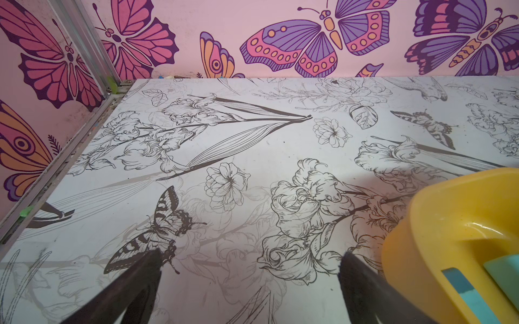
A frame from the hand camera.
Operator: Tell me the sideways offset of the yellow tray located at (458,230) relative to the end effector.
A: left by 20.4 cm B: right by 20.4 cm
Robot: B: right by 20.4 cm
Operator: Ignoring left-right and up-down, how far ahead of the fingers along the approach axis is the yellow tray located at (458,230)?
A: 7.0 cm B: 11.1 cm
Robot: A: 7.0 cm
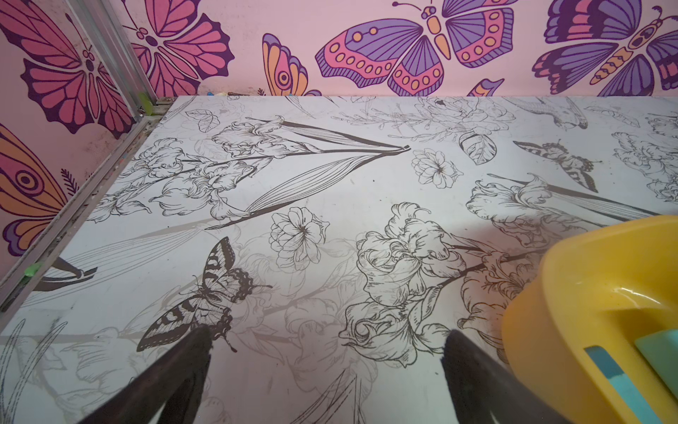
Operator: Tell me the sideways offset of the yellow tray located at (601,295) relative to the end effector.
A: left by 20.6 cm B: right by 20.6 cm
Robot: B: right by 20.6 cm
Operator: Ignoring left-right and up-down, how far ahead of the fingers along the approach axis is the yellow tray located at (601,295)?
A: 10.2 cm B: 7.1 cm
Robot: B: 7.1 cm
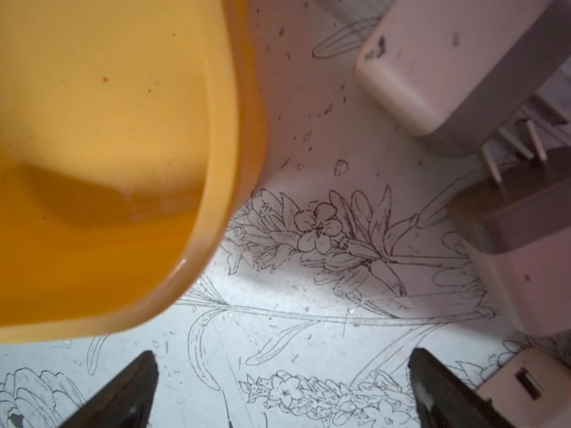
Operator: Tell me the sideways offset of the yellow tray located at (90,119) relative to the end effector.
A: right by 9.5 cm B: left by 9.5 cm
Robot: B: left by 9.5 cm
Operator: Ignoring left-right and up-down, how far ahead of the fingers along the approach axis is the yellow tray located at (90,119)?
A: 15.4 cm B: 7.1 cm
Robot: B: 7.1 cm
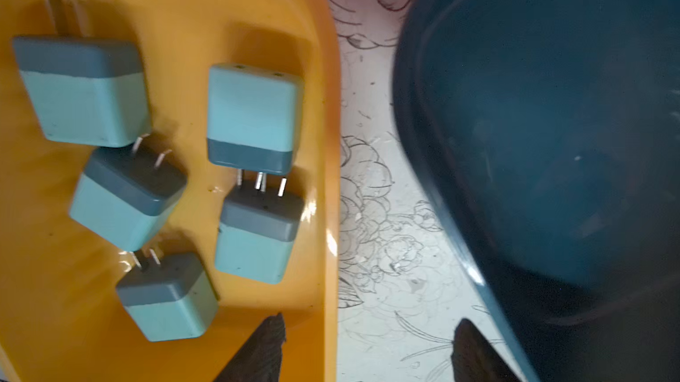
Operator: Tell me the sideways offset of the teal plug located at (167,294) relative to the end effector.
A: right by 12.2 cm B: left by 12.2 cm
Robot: B: left by 12.2 cm
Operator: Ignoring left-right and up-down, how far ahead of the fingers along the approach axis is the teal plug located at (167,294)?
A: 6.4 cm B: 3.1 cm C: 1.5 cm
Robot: A: 6.4 cm
